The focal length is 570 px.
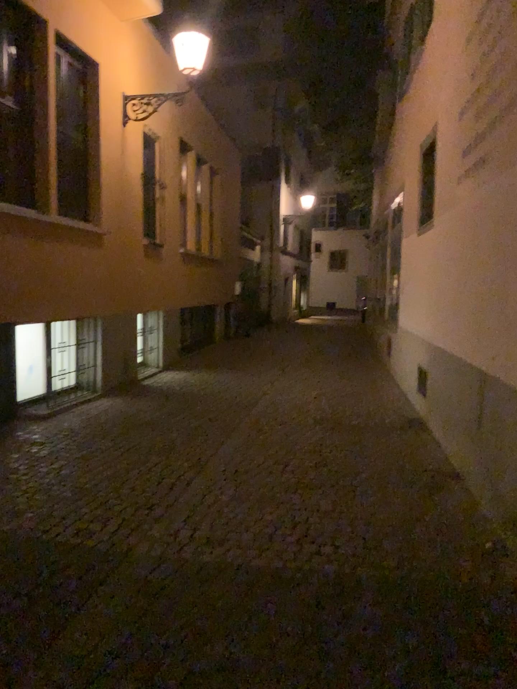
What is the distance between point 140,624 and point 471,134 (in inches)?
150

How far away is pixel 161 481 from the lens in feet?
14.3

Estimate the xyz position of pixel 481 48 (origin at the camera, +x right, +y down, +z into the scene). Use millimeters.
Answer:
(1562, -2007, 3984)

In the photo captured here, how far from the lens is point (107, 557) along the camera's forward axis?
10.5 ft

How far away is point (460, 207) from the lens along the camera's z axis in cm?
443

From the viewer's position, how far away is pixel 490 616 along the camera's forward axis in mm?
2600

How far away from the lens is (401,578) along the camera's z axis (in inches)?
117

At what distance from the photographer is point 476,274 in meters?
4.04

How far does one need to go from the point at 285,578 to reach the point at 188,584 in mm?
505

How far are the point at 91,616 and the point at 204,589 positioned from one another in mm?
558

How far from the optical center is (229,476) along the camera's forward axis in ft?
14.8

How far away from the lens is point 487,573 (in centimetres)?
295

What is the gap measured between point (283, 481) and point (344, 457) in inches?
32.1

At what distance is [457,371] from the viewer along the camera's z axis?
4430mm

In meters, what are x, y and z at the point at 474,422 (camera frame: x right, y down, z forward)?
(1.53, 0.60, 4.04)

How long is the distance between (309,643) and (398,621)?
44 centimetres

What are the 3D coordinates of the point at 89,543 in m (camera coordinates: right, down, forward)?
(-0.99, 1.21, 3.36)
